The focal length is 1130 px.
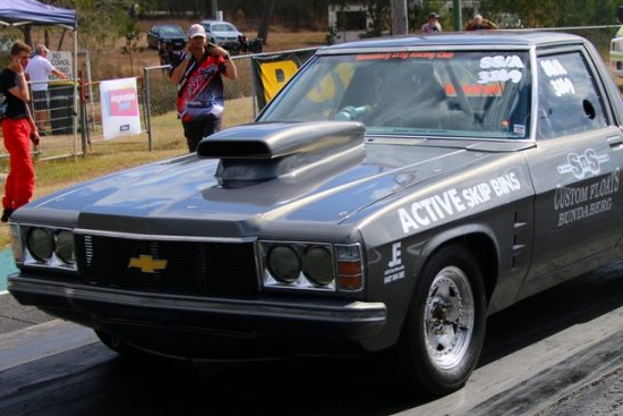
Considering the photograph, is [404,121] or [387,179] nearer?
[387,179]

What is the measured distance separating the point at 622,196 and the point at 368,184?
6.67 ft

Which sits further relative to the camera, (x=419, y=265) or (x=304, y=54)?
(x=304, y=54)

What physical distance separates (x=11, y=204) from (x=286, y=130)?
249 inches

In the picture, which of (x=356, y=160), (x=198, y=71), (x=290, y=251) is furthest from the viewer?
(x=198, y=71)

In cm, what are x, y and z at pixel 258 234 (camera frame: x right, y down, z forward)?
(-22, 11, 471)

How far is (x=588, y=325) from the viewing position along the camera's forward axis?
6.43m

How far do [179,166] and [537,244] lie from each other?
6.32 feet

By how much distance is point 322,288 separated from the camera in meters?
4.65

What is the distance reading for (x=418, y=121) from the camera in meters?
6.13

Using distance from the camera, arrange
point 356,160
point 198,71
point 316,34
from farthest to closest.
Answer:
1. point 316,34
2. point 198,71
3. point 356,160

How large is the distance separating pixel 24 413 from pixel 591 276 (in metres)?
3.99

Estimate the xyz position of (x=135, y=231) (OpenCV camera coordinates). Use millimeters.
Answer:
(-767, 103, 4969)

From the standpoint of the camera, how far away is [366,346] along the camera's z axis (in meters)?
4.71

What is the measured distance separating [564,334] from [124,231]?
104 inches

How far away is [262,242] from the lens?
471 cm

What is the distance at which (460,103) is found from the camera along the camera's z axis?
6.13 m

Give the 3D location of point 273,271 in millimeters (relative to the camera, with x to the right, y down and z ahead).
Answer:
(-157, 264, 4735)

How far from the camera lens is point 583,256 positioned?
6.21m

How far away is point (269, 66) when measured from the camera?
54.0ft

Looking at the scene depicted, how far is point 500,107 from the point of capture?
606cm

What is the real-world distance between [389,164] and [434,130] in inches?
26.4

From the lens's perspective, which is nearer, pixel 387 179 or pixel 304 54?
pixel 387 179
